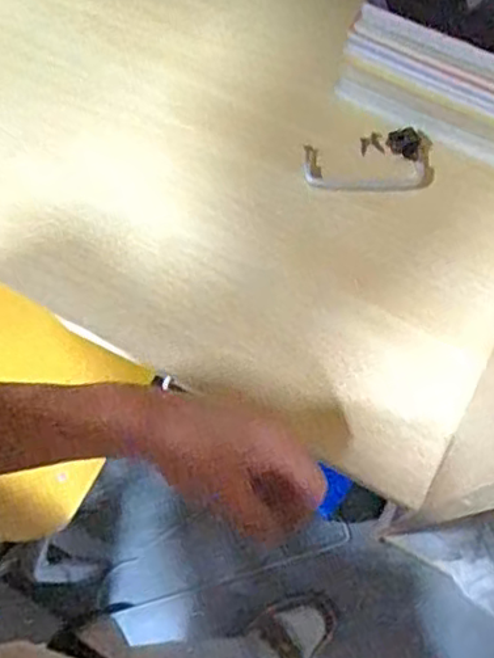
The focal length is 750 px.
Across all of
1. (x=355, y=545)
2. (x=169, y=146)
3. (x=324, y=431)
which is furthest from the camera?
(x=355, y=545)

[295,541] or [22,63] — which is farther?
[295,541]

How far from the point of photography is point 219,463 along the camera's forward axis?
45.3 cm

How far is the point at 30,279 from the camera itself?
0.64 metres

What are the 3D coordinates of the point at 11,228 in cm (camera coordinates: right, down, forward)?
(-20.5, -8.9, 66.8)

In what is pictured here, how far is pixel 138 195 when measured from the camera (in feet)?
2.14

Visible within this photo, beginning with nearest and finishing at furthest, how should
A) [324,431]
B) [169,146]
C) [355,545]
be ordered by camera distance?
[324,431], [169,146], [355,545]

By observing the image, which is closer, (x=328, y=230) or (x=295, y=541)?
(x=328, y=230)

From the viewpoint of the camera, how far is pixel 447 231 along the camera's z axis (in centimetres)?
61.3

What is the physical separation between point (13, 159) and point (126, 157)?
0.11 meters

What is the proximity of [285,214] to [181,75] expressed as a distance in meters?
0.19

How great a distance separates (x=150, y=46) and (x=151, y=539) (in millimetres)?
860

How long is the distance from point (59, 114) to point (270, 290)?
274 mm

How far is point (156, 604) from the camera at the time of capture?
1.27 m

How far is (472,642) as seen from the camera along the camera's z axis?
1.23m

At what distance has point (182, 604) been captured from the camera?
1275 mm

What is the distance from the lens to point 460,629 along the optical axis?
4.063 feet

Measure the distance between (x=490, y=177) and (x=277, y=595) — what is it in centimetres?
87.6

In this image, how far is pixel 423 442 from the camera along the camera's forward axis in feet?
1.88

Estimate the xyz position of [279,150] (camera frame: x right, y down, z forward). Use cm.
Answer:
(2.9, -15.7, 64.8)

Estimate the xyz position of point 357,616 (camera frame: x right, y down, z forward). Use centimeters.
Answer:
(18.1, 46.5, 126.0)

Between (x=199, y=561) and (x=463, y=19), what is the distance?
1.00 meters
